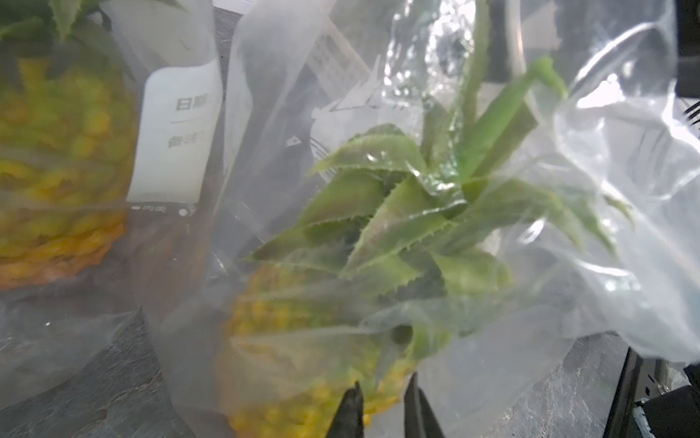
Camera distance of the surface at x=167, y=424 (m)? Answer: 0.197 m, roughly.
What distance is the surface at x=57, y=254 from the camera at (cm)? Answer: I'd estimate 18.6 cm.
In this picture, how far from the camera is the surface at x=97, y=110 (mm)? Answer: The camera is 153 mm from the surface at x=97, y=110.
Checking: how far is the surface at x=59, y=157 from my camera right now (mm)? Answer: 154 mm from the camera.
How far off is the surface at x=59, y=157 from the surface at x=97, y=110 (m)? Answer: I'd say 0.024 m.
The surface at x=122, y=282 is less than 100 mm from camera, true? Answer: Nope
